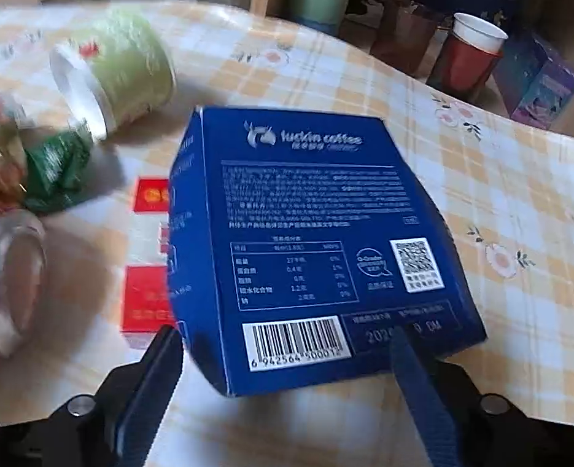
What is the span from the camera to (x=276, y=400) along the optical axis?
0.161 metres

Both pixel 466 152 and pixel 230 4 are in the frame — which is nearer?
pixel 466 152

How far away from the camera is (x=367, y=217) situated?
17.6 cm

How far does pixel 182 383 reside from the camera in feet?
0.515

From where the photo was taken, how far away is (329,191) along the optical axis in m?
0.180

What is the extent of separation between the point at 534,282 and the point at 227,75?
30.3 cm

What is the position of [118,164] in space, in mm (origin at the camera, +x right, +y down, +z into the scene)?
(-108, -45, 224)

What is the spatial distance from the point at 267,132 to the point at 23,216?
12.8cm

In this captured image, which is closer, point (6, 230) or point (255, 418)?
point (6, 230)

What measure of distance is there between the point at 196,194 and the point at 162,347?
0.277ft

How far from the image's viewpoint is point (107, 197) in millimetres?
208

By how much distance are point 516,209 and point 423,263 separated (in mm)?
187

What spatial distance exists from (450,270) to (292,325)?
0.086m

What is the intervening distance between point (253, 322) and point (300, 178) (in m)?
0.077

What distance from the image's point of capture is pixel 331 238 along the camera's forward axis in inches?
6.48

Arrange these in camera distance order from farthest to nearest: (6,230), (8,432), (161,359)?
(6,230) → (161,359) → (8,432)

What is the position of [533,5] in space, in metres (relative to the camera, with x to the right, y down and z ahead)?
(0.433, -0.402, 0.467)

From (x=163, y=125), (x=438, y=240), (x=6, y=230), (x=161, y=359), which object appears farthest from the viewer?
(x=163, y=125)

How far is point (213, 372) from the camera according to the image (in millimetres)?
125

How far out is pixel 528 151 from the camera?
0.355 meters

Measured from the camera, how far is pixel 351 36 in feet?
1.510

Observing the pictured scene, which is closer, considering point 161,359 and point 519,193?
point 161,359

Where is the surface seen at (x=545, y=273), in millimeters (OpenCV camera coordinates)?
(207, 31, 251)
